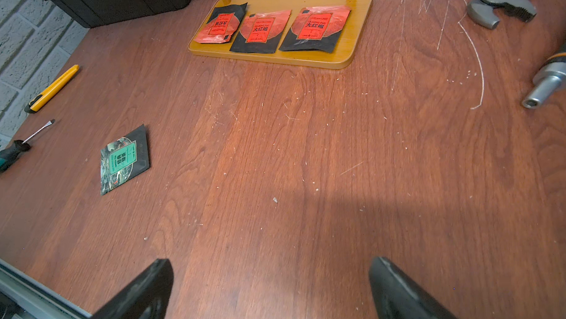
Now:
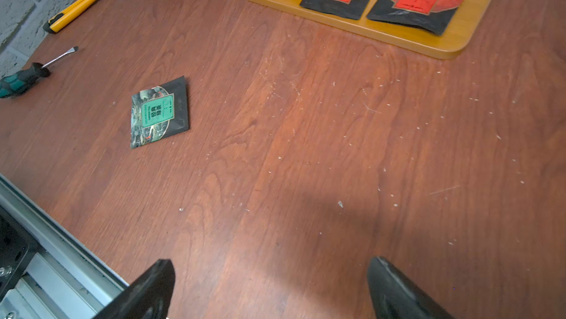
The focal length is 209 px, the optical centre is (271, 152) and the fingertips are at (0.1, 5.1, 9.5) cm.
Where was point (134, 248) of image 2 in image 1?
[105, 284]
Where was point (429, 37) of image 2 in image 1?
[326, 55]
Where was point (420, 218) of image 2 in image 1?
[336, 195]
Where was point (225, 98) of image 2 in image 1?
[178, 134]
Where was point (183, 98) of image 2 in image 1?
[144, 142]
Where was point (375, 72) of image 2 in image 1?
[292, 88]
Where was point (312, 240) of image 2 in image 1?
[255, 235]
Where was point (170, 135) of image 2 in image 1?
[134, 176]
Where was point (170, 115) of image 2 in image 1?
[133, 159]
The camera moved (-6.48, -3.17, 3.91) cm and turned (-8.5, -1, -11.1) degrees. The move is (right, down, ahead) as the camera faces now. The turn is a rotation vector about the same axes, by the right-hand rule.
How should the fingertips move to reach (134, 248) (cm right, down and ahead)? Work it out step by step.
In image 1: (105, 284)
Lens distortion: small, but non-square pixels can throw off triangulation
Estimated depth: about 23.5 cm
Right of the camera: about -15.4 cm
Down from the camera: about 10.1 cm
Offset = (right, down, depth) - fingertips = (-15.4, 10.1, 23.5) - (0.1, 5.1, 9.5) = (-15.5, 5.0, 14.0) cm
Between the fingers? no
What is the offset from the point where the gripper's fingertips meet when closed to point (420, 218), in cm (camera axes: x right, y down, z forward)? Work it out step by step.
In image 1: (336, 195)
Lens distortion: small
Without the rotation = (336, 195) rotated by (8.5, 1, 11.1) degrees = (332, 175)
Disparity in x = 332 - 420 = -88 px
Pixels from centre = 332 - 271 = 61 px
Depth = (focal length * move right - pixels from centre * move ahead) / disparity = (209 * (-6.48) - 61 * 3.91) / (-88) = (-1354.32 - 238.51) / (-88) = -1592.83 / (-88) = 18.1 cm
Right of the camera: about 13.0 cm
Down from the camera: about 5.4 cm
Offset = (right, down, depth) - fingertips = (13.0, 5.4, 18.1) - (0.1, 5.1, 9.5) = (12.9, 0.3, 8.6) cm
Between the fingers? no
